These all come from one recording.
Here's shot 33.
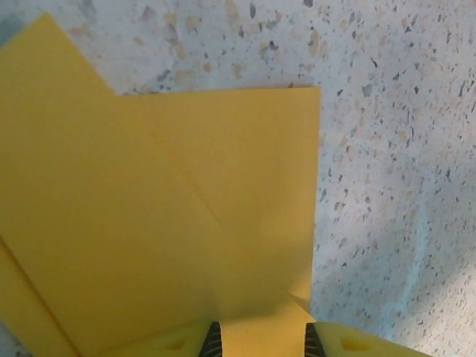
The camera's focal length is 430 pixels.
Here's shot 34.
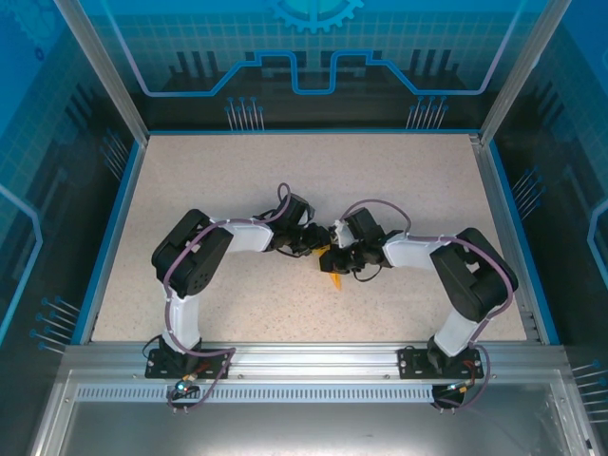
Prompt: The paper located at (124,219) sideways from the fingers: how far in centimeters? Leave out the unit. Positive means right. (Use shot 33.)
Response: -2

